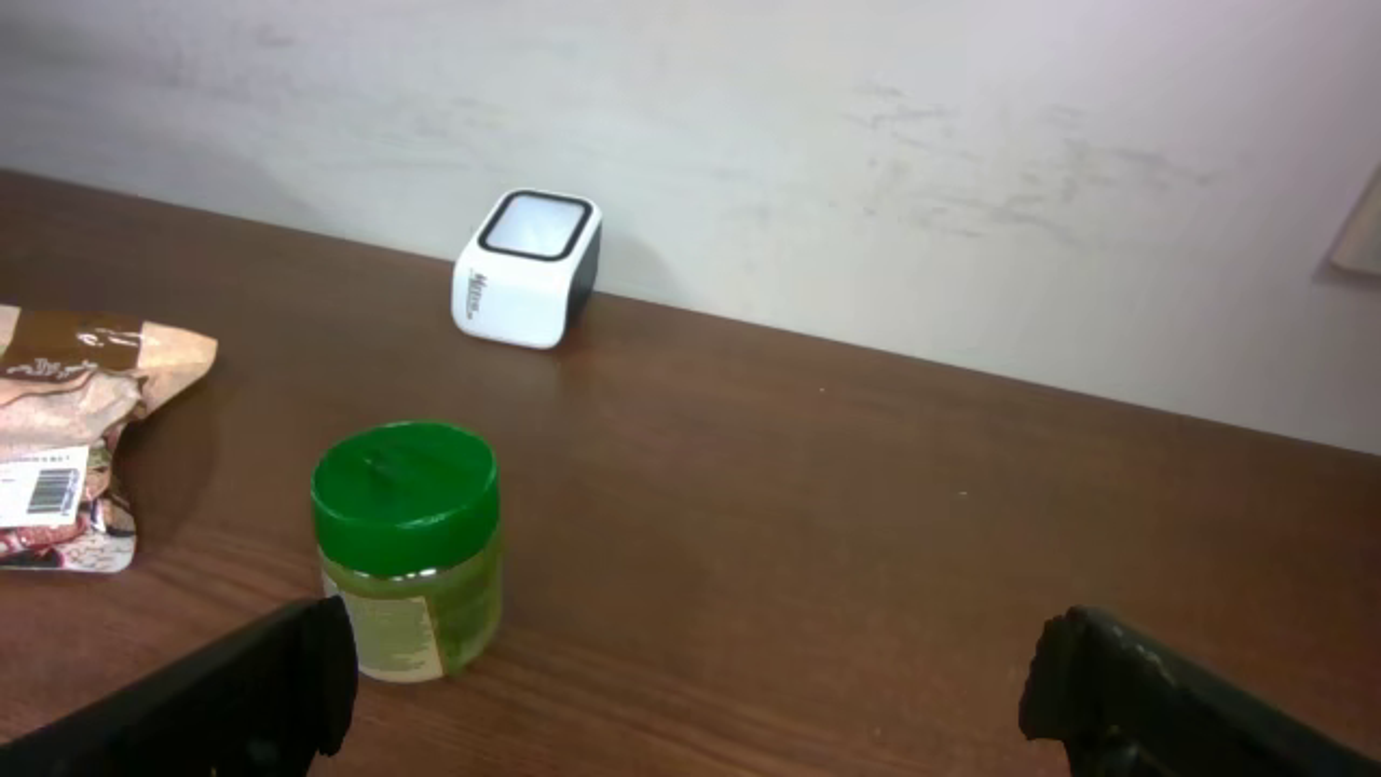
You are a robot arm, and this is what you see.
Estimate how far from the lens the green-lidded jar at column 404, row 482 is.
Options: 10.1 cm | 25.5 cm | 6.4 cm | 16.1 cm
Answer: 25.5 cm
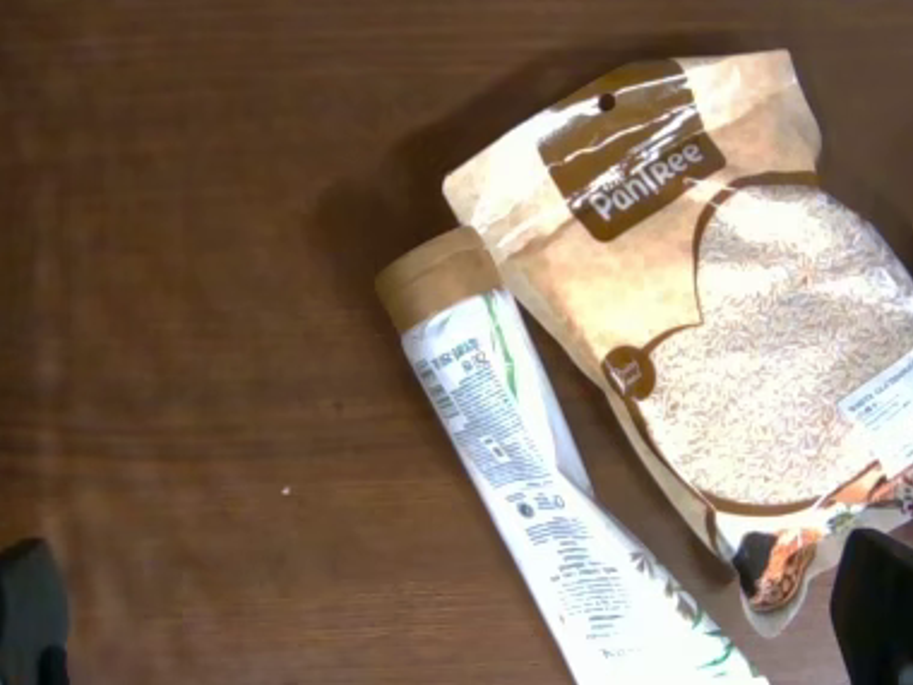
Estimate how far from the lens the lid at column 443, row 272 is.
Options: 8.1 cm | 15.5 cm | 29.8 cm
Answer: 29.8 cm
